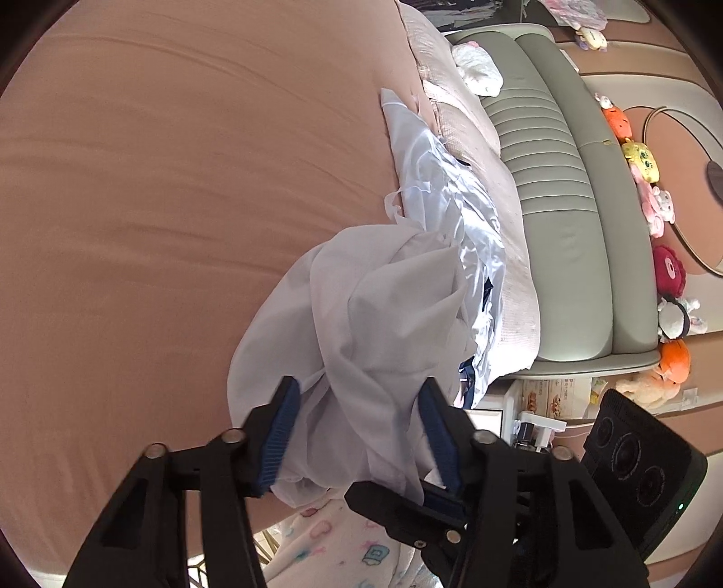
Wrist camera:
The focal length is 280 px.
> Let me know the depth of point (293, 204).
19.4 cm
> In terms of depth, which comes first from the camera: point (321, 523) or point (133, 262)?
point (133, 262)
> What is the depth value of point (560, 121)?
60.9 cm
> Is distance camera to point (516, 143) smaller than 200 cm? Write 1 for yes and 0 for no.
1
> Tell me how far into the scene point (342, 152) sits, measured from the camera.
24.2 cm
